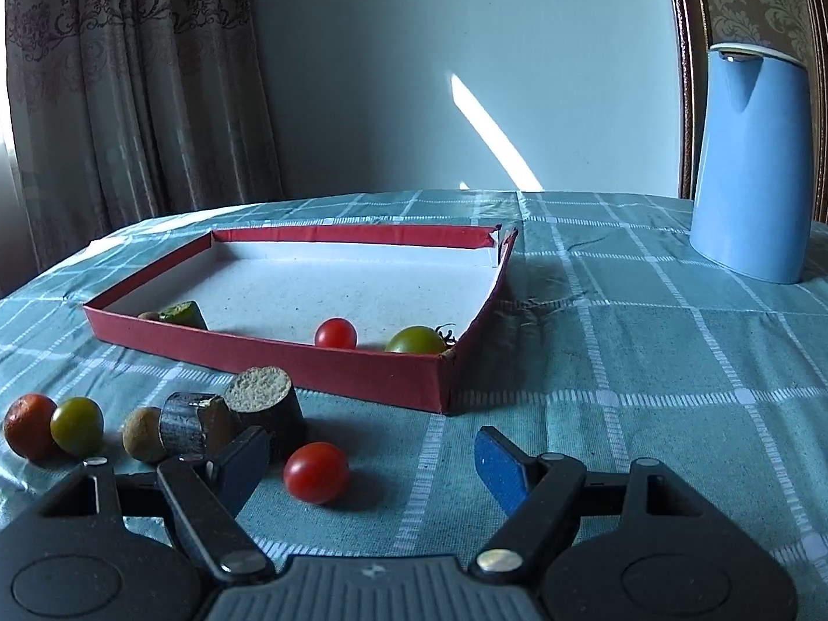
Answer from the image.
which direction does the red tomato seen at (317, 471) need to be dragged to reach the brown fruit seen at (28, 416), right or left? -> left
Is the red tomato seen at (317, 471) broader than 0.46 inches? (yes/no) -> yes
